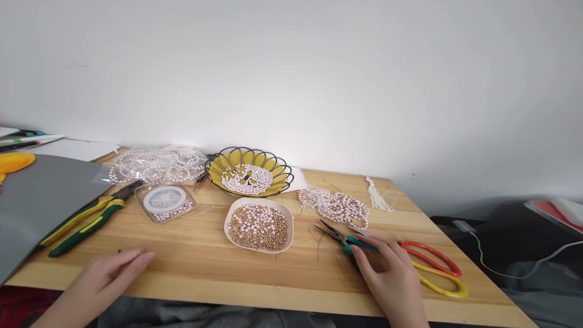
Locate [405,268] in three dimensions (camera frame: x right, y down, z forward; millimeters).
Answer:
(159, 206, 308)

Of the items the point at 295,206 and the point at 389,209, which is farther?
the point at 389,209

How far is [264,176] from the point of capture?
443 mm

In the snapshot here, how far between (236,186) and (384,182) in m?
0.476

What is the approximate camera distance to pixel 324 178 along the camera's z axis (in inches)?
21.83

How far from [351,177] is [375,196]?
94mm

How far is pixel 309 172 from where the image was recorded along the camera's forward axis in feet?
1.802

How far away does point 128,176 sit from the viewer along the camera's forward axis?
308 millimetres

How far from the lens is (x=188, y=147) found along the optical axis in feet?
1.368

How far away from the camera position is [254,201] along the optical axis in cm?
37.7

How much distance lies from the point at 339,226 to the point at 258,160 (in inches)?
11.02

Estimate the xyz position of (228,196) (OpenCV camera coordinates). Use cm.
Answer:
(-15.5, 10.7, 38.2)

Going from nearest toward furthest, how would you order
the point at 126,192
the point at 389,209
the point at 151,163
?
the point at 126,192 → the point at 151,163 → the point at 389,209

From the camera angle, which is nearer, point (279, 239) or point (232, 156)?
point (279, 239)

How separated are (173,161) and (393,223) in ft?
1.869

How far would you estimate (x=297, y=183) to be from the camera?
1.569 feet

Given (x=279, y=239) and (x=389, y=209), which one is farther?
(x=389, y=209)

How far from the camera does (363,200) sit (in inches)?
20.52

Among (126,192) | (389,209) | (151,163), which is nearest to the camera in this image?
(126,192)

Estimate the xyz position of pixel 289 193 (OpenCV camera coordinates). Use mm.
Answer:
(-8, 103, 446)

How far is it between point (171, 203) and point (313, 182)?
1.255ft

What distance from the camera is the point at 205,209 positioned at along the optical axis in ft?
1.061

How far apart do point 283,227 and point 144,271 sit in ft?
0.831
